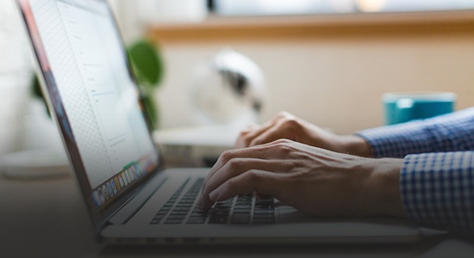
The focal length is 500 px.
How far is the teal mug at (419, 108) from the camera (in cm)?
99.7
